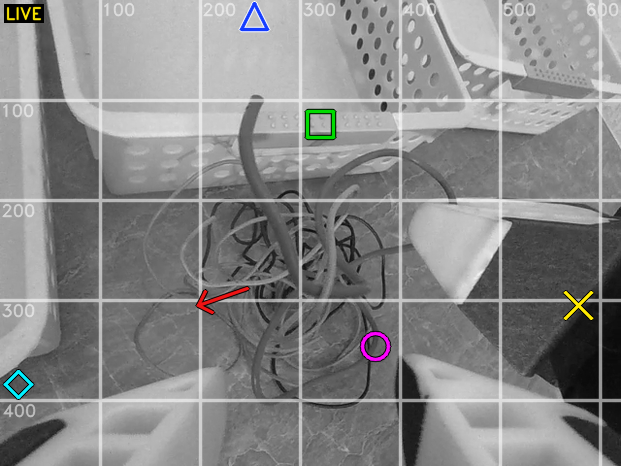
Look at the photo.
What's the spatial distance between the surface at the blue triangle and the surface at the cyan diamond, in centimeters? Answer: 28 cm.
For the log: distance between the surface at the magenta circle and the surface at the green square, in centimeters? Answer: 13 cm.
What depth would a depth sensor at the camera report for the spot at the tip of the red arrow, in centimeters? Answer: 21 cm.
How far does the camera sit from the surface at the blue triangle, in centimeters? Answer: 29 cm.
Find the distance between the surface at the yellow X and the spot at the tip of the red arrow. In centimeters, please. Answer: 17 cm.
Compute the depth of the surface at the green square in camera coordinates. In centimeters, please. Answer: 17 cm.
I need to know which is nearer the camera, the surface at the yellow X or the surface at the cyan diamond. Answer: The surface at the yellow X.
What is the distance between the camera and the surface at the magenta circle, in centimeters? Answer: 23 cm.
